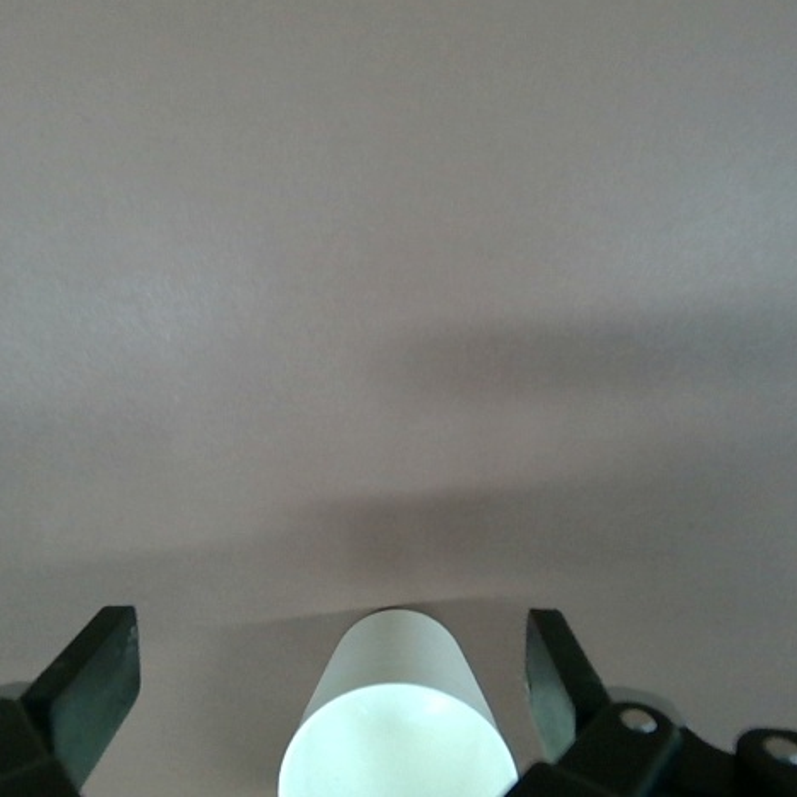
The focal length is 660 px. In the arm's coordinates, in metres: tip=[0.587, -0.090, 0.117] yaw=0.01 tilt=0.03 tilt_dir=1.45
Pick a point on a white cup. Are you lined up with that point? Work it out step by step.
White cup: pixel (399, 714)
Spot straight below the gripper: (348, 523)
Gap right in the image ≈ 0.021 m
Gap up in the image ≈ -0.087 m
Image right, in the arm's axes = (cos(yaw), sin(yaw)) = (cos(0.01), sin(0.01)) = (1.000, 0.010)
Image up, in the arm's axes = (-sin(yaw), cos(yaw)) = (-0.010, 1.000)
Move = gap right · image right + gap up · image up = 0.021 · (1.000, 0.010) + (-0.087) · (-0.010, 1.000) = (0.022, -0.087) m
New position = tip + move = (0.587, -0.090) + (0.022, -0.087) = (0.609, -0.177) m
Length of the move = √(0.022² + (-0.087)²) = 0.090 m
Lined up (within 0.02 m)? 0.090 ≥ 0.02, so no
